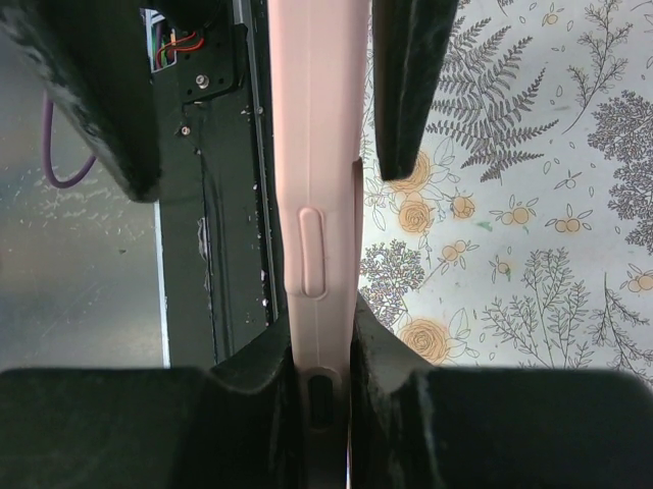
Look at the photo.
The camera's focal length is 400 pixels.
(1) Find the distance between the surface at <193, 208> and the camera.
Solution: 0.417 m
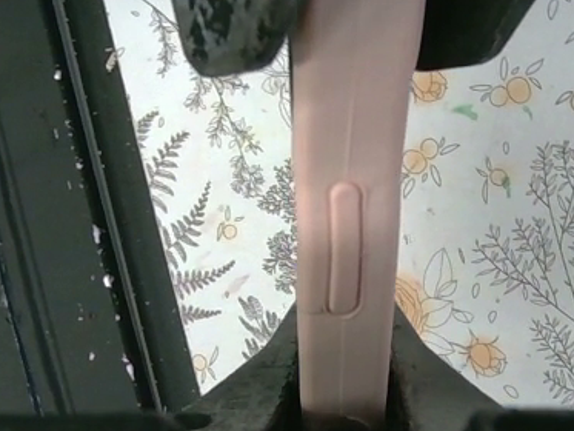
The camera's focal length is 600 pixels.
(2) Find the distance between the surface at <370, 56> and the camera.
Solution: 0.059 m
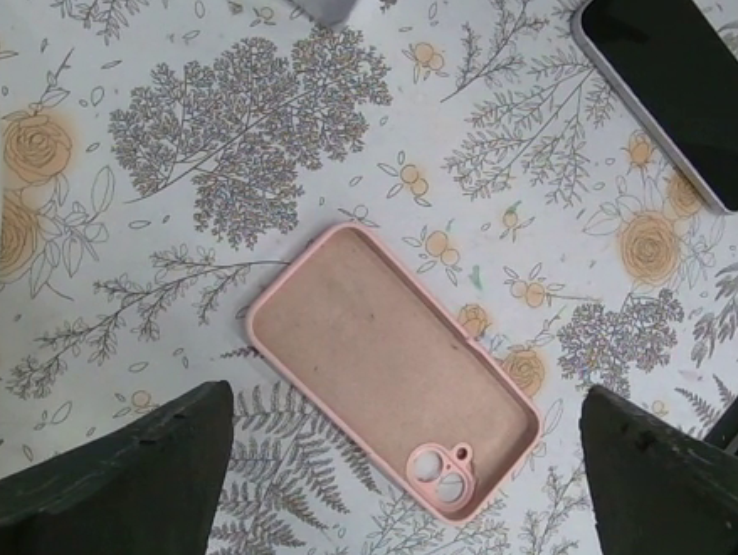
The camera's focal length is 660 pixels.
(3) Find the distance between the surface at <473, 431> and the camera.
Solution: 0.328 m
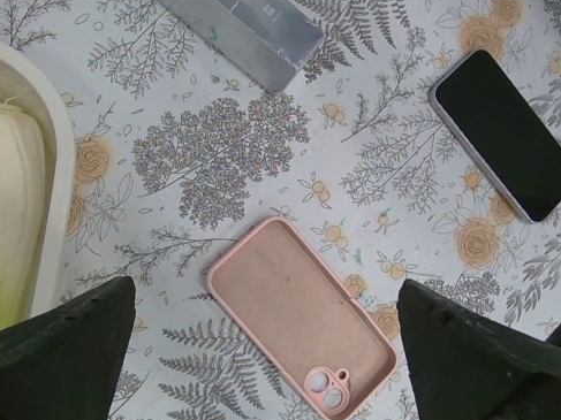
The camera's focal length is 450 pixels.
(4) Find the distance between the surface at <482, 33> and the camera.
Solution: 0.393 m
